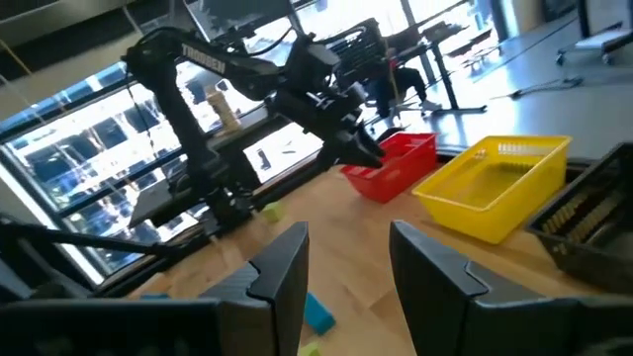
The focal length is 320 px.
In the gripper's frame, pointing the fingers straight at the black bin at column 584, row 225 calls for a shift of 23.2 cm to the right and 8.7 cm down.
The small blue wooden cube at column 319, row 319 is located 26.7 cm from the end effector's fingertips.
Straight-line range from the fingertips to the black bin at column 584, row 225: 29.6 cm.
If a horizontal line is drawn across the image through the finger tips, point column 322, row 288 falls below it.
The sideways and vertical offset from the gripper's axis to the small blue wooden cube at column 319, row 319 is 1.2 cm to the left and 20.5 cm down.
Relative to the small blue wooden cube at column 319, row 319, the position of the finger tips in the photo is higher.
